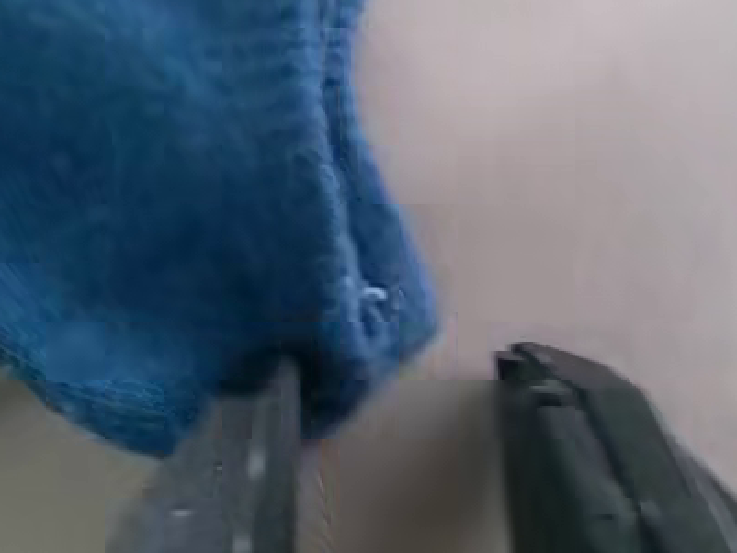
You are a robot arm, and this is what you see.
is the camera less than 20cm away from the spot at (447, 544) yes
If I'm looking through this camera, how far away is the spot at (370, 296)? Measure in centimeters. 9.4cm
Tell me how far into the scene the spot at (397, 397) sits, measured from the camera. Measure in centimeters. 10.2cm
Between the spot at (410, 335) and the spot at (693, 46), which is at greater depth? the spot at (693, 46)
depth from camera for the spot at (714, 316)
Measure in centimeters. 10.6cm
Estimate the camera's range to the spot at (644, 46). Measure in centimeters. 12.5cm
